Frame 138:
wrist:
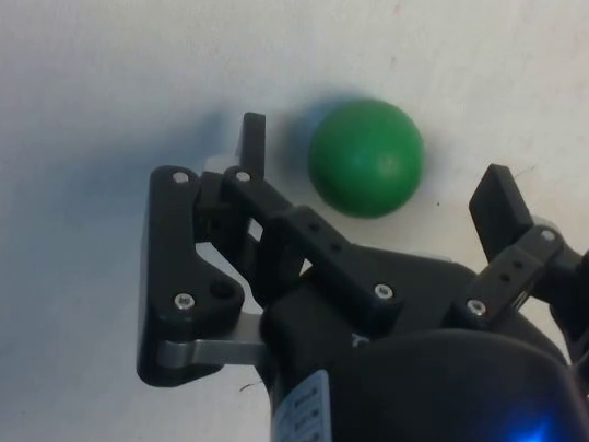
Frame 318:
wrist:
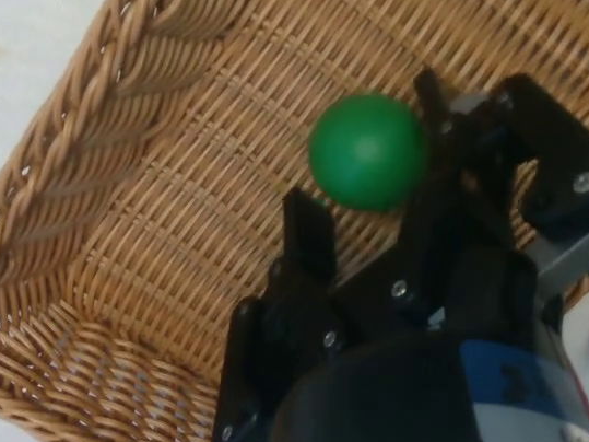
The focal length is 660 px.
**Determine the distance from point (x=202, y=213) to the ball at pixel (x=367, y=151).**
8.5 centimeters

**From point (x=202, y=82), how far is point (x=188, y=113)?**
1.4 centimeters

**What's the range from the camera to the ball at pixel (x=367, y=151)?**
23.5 centimeters

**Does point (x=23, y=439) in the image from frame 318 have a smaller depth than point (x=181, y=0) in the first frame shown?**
no

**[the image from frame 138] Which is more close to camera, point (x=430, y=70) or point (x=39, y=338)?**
point (x=430, y=70)

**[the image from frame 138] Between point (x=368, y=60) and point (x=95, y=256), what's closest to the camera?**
point (x=368, y=60)

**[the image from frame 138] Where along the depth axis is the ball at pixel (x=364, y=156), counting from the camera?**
23.3 centimeters

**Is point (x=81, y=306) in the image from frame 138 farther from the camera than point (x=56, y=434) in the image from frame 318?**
yes

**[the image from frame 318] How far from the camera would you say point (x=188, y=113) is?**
26.9 centimeters

